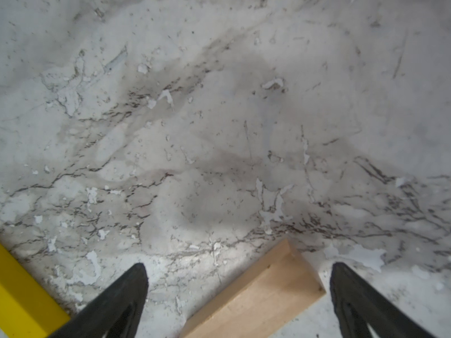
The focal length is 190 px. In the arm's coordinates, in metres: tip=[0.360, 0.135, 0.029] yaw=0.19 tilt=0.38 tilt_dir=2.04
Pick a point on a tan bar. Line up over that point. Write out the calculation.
Tan bar: at (257, 292)
Spot straight below the gripper: (238, 251)
Offset right in the image ~ 0.012 m
Offset up in the image ~ -0.012 m
Image right, in the arm's axes = (cos(yaw), sin(yaw)) = (cos(0.19), sin(0.19)) = (0.982, 0.189)
Image up, in the arm's axes = (-sin(yaw), cos(yaw)) = (-0.189, 0.982)
Move = offset right * image right + offset up * image up = 0.012 * (0.982, 0.189) + (-0.012) * (-0.189, 0.982) = (0.014, -0.010) m
Goal = tip + move = (0.360, 0.135) + (0.014, -0.010) = (0.374, 0.125) m
Distance to move = sqrt(0.014**2 + (-0.010)**2) = 0.017 m
Lined up before the move (within 0.02 m)? 0.017 < 0.02, so yes
